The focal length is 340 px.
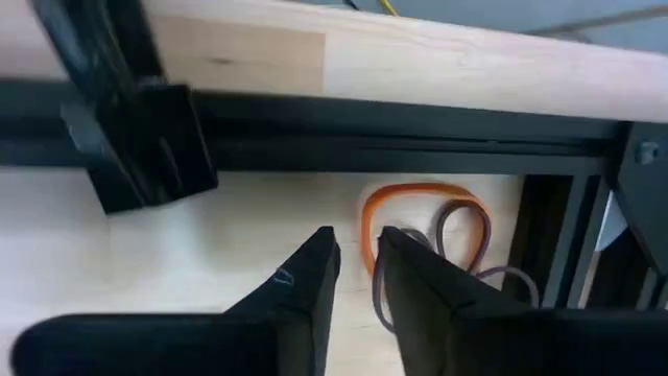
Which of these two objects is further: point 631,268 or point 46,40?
point 631,268

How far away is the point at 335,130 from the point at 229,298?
0.07 m

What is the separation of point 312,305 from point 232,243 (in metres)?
0.06

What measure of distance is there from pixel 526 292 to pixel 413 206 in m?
0.06

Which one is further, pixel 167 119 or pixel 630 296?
pixel 630 296

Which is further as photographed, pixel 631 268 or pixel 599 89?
pixel 631 268

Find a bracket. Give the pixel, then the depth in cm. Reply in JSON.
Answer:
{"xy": [146, 146], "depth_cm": 7.6}

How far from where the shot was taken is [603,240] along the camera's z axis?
5.20 inches

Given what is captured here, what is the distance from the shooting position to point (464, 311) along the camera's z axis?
59 mm

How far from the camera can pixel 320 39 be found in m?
0.10

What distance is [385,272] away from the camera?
100 mm

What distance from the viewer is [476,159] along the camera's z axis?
108 mm

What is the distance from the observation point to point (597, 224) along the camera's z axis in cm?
12.9

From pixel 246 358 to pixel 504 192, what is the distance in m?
0.13

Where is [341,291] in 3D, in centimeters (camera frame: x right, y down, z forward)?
(0.3, 3.9, 12.8)

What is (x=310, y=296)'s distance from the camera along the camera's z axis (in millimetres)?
64

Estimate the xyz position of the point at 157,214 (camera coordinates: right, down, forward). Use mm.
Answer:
(-54, 9, 104)

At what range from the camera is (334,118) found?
9.4 cm

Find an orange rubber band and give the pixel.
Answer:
(419, 204)
